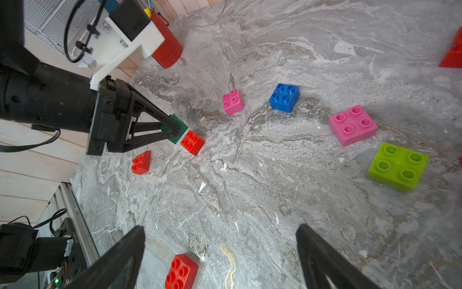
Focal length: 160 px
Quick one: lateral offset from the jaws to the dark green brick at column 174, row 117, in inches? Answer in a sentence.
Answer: The left/right displacement of the dark green brick at column 174, row 117 relative to the tool tip is 3.0 inches left.
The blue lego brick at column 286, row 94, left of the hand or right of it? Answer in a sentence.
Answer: Measured against the claw, the blue lego brick at column 286, row 94 lies right.
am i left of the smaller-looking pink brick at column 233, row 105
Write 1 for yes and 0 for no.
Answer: 1
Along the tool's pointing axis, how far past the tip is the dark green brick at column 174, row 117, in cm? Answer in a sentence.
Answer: Along the gripper's pointing direction, the dark green brick at column 174, row 117 lies ahead of the fingertips by 17.4 centimeters.
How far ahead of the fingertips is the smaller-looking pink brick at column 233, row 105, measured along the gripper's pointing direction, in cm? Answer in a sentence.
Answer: Depth-wise, along the approach, the smaller-looking pink brick at column 233, row 105 lies in front of the fingers by 22.2 centimeters.
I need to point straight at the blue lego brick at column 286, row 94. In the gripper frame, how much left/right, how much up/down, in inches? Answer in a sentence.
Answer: The in-plane displacement from the gripper axis to the blue lego brick at column 286, row 94 amounts to 3.6 inches right and 1.6 inches up.
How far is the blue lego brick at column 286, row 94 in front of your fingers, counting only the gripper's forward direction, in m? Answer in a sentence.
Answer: In the pointing direction, the distance still to close between the jaws and the blue lego brick at column 286, row 94 is 0.178 meters.
